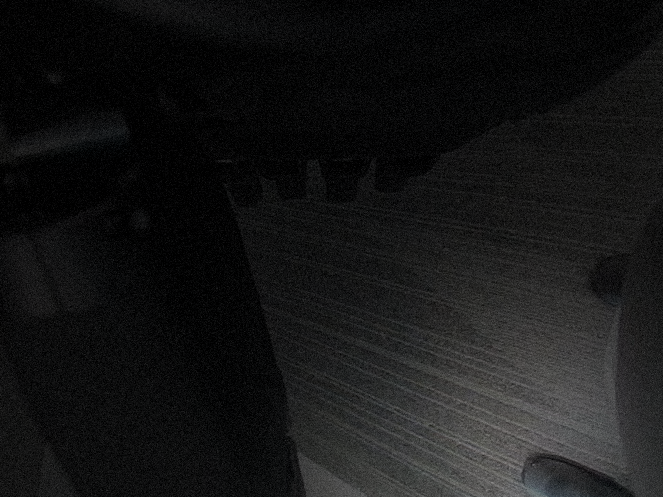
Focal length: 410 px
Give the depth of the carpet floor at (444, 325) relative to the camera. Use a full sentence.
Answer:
From where the picture was taken, the carpet floor at (444, 325) is about 67.5 centimetres away.
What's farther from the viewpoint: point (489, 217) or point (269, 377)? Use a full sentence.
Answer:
Out of point (489, 217) and point (269, 377), the one further from the camera is point (489, 217).
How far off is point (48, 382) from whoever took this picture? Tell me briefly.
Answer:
Along the camera's viewing axis, point (48, 382) is 5.4 centimetres out.
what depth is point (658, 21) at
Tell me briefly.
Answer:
The distance between the lens and point (658, 21) is 6.5 centimetres.
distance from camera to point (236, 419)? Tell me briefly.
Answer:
The z-distance from the camera to point (236, 419) is 6.6 centimetres.
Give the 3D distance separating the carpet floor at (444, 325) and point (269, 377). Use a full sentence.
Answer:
In the real scene, the carpet floor at (444, 325) and point (269, 377) are separated by 63.9 centimetres, point to point.
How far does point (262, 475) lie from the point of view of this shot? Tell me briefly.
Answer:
The camera depth at point (262, 475) is 7.0 centimetres.
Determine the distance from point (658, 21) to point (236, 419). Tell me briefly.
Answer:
Going straight from point (658, 21) to point (236, 419) covers 9.0 centimetres.
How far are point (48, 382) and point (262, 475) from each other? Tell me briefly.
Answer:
The distance separating point (48, 382) and point (262, 475) is roughly 3.8 centimetres.
